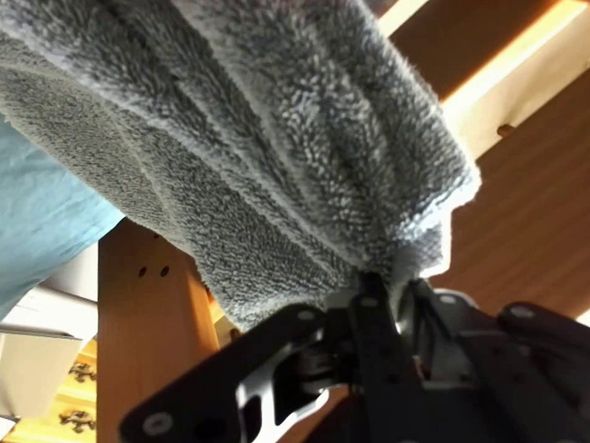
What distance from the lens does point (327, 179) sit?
0.148 metres

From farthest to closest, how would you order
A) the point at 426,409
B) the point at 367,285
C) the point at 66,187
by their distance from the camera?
the point at 66,187 > the point at 367,285 > the point at 426,409

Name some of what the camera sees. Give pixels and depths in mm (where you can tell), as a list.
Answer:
- blanket (276, 154)
- pillow (0, 185): 316 mm

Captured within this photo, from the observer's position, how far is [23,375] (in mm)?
510

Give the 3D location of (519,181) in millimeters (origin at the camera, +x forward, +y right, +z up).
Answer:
(292, 147, 26)

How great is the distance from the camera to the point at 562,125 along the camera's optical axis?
0.963 ft

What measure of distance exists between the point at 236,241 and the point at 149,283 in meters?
0.292

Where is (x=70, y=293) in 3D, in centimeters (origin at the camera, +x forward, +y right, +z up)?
(49.8, -24.6, -7.9)

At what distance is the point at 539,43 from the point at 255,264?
34.1cm

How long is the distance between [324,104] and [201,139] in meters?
0.047

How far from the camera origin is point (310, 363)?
119mm

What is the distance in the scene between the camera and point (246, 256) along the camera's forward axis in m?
0.185

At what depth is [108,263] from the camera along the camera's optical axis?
50.3 cm

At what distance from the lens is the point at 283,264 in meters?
0.181

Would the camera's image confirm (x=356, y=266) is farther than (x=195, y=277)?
No

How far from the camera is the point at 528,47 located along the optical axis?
37.7 centimetres

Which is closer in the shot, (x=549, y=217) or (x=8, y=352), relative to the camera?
(x=549, y=217)

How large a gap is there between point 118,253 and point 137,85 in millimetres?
386
